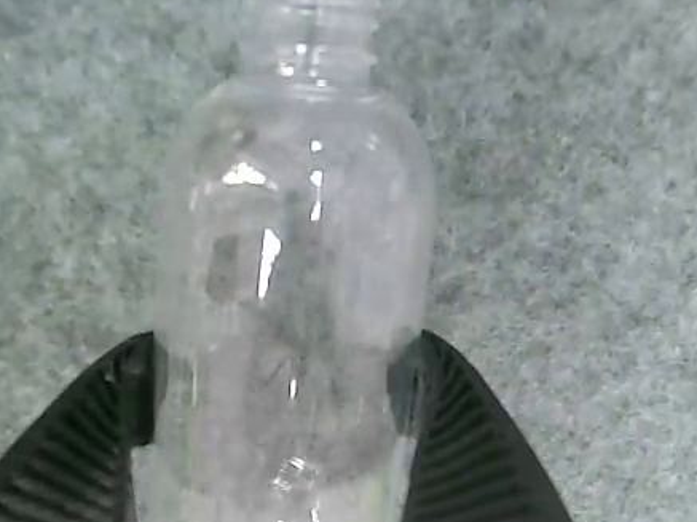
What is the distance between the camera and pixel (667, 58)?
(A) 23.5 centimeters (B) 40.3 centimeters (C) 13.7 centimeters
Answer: C
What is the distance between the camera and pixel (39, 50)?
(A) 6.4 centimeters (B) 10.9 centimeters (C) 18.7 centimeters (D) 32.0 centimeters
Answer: B
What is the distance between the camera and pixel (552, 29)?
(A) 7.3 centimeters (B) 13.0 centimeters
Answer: B
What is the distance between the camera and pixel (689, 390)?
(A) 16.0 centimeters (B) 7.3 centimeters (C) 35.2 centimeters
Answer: A
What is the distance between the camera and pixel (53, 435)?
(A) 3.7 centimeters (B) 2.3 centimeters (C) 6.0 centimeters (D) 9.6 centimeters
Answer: D
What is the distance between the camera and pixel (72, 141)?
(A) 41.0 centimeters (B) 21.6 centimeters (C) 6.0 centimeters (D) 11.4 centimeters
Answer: D
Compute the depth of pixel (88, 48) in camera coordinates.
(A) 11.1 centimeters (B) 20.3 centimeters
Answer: A
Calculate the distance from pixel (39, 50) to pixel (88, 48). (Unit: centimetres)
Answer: 0.7 centimeters
